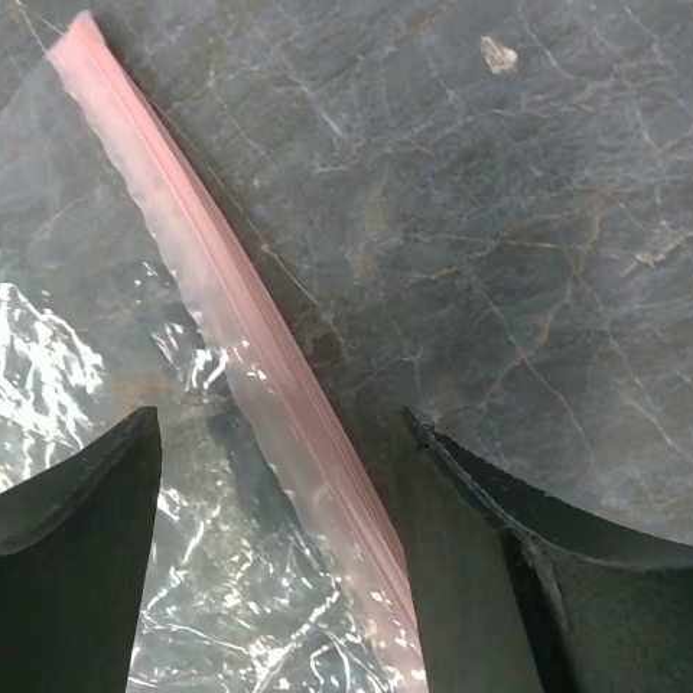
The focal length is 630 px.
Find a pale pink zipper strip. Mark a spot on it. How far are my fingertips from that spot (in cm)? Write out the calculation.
Where the fingertips would meet: pixel (274, 419), depth ~ 15.0 cm
Pale pink zipper strip: pixel (282, 403), depth ~ 15.8 cm
Forward = object depth - fingertip depth = 15.8 - 15.0 = 0.8 cm
Right of the fingertips ~ 0.2 cm
Down from the fingertips ~ -0.3 cm
Straight-line distance = sqrt(forward**2 + right**2 + down**2) = sqrt(0.8**2 + 0.2**2 + (-0.3)**2) = 0.9 cm
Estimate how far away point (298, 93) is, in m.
0.16
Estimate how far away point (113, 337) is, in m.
0.17
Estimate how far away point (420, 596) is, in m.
0.12
